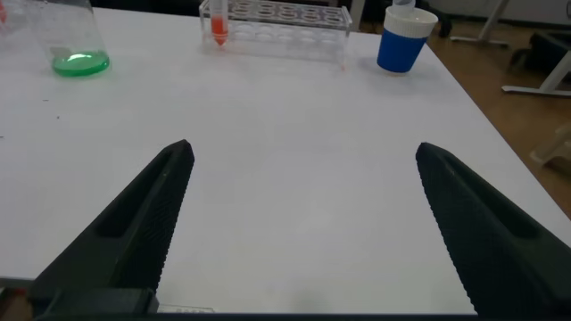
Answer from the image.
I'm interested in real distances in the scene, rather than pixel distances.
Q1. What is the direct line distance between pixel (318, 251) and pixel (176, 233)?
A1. 4.8 in

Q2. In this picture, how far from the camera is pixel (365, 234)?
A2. 10.3 in

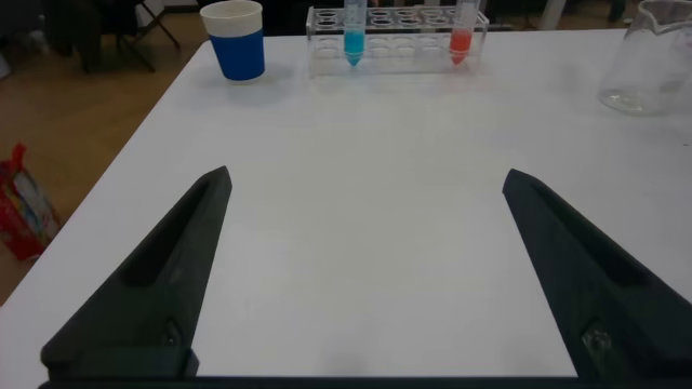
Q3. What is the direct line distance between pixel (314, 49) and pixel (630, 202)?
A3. 17.2 in

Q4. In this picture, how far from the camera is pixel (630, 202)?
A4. 12.1 in

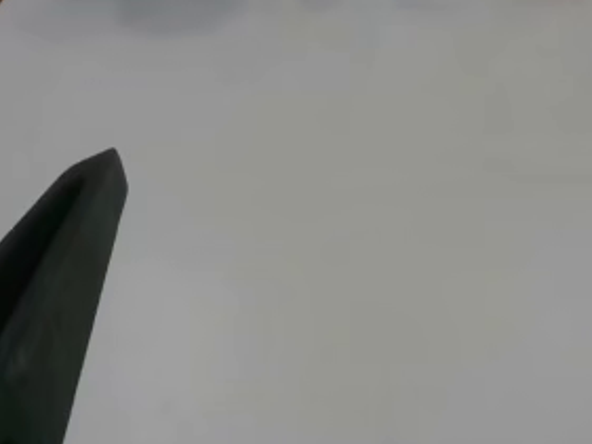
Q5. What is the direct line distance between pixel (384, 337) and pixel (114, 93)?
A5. 8.9 in

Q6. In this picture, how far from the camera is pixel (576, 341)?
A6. 10.3 in

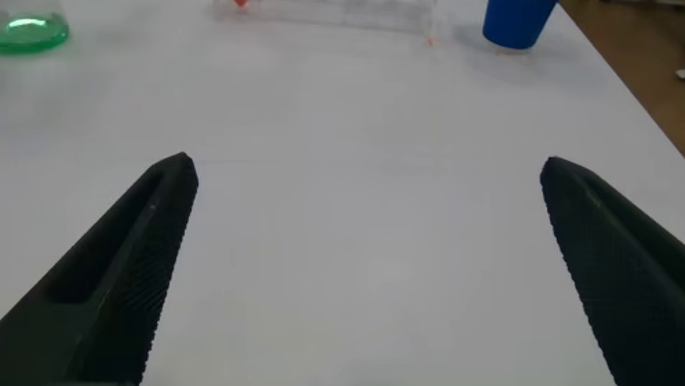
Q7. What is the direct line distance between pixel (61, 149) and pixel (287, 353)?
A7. 9.0 in

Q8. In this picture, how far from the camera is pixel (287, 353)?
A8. 9.1 in

